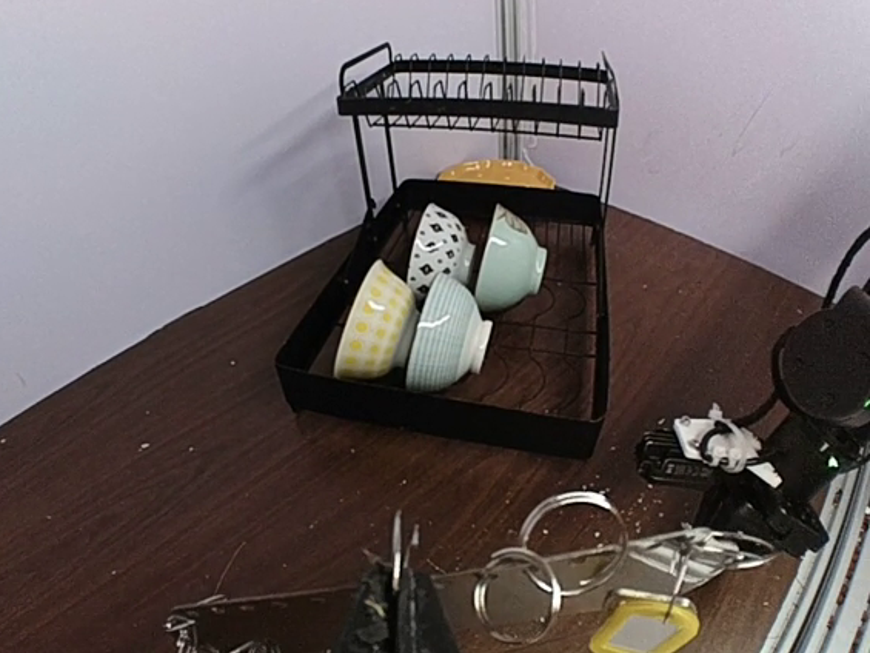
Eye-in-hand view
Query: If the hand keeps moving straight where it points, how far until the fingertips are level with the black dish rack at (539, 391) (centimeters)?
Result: 34.7 centimeters
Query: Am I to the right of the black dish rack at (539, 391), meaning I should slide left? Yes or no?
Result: no
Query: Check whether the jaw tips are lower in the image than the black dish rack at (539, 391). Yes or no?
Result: yes
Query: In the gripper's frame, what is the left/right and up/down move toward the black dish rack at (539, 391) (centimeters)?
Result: right 13.4 centimeters, down 17.0 centimeters
